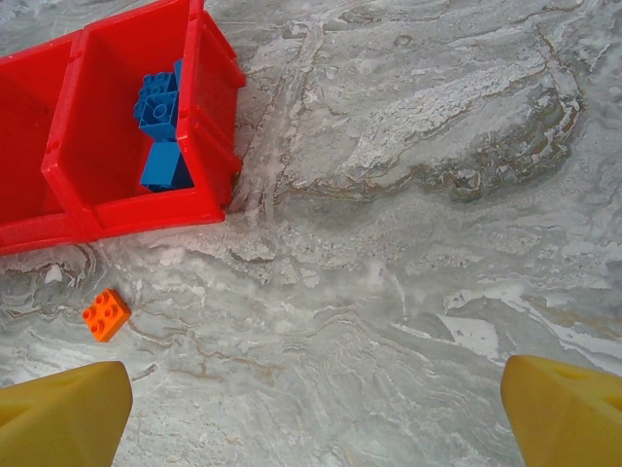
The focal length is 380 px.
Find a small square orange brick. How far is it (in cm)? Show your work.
Location: (106, 315)
Opposite edges: (91, 331), (121, 297)
Apparent span = √((121 - 91)² + (331 - 297)²) = 45 px
Actual span ≈ 3.5 cm
Depth = focal length · actual span / apparent span = 380 · 3.5 / 45 = 29.6 cm
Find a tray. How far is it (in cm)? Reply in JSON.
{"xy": [107, 219], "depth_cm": 29.4}
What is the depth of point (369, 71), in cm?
31.0
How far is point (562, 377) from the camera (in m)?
0.077
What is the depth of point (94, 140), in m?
0.311
